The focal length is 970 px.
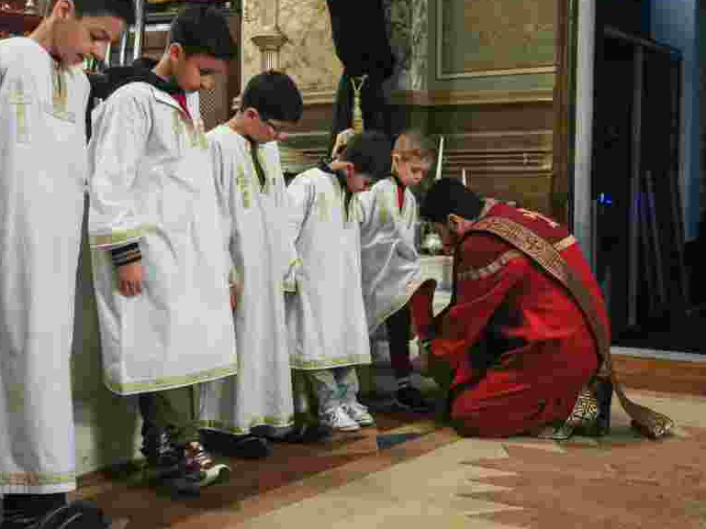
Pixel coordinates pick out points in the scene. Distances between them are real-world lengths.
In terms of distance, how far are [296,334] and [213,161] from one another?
74cm

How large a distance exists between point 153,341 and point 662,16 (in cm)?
638

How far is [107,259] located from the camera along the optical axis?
252cm

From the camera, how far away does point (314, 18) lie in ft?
19.3

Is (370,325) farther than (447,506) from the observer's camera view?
Yes

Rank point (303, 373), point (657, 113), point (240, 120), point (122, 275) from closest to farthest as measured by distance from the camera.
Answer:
point (122, 275) < point (240, 120) < point (303, 373) < point (657, 113)

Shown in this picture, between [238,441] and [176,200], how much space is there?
96 centimetres

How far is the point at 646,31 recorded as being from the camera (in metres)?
7.65

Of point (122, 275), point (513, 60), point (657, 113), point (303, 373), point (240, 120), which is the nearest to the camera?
point (122, 275)

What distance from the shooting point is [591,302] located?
11.8ft

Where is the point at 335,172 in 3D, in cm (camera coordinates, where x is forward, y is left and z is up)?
(353, 6, 33)

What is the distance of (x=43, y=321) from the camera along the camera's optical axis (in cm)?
221

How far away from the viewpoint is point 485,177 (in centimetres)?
563

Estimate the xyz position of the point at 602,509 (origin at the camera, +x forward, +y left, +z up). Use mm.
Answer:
(2632, -673, -661)

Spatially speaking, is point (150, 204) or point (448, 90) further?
point (448, 90)

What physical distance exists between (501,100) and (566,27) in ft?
1.76

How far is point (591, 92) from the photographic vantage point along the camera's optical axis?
5659 mm

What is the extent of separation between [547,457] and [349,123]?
2725mm

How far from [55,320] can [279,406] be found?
1.01 meters

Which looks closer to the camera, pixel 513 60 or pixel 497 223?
pixel 497 223

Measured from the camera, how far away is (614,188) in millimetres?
6452

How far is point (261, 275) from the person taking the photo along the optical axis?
3040 millimetres

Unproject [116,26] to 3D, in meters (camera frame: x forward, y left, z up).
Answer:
(2.27, 0.56, 0.56)
